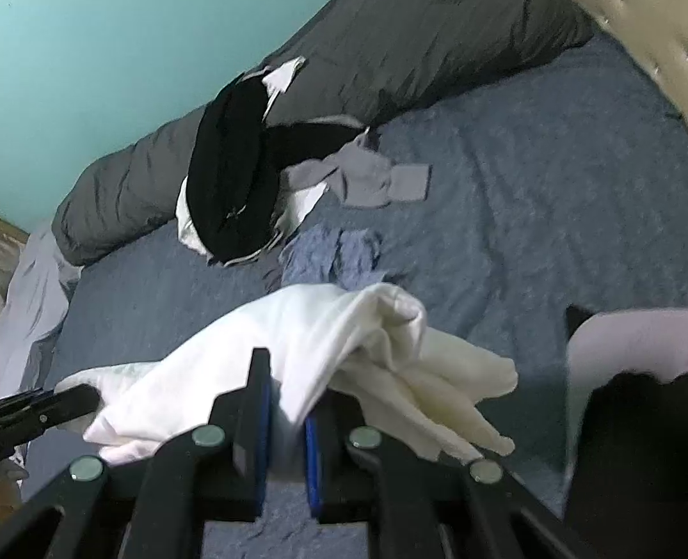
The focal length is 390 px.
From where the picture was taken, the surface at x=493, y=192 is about 651 mm away.
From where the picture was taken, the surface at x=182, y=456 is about 70 mm away.
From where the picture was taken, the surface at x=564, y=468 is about 417 mm away.
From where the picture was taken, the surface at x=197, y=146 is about 950 mm away.
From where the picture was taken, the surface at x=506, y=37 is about 610 mm away.
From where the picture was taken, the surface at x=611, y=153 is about 522 mm away.
